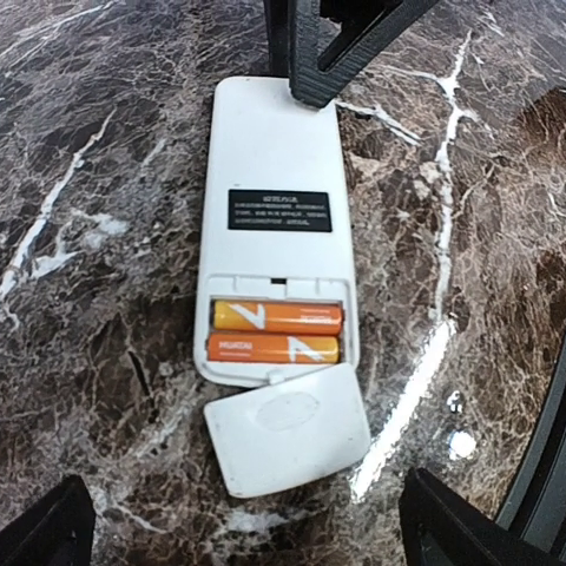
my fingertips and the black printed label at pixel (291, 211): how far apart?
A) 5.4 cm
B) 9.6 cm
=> B)
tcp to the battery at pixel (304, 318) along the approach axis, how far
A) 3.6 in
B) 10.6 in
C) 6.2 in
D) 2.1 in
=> D)
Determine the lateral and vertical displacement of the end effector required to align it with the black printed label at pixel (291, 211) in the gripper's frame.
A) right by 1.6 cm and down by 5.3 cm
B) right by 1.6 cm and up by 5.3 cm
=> B)
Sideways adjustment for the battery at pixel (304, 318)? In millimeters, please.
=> right by 19 mm
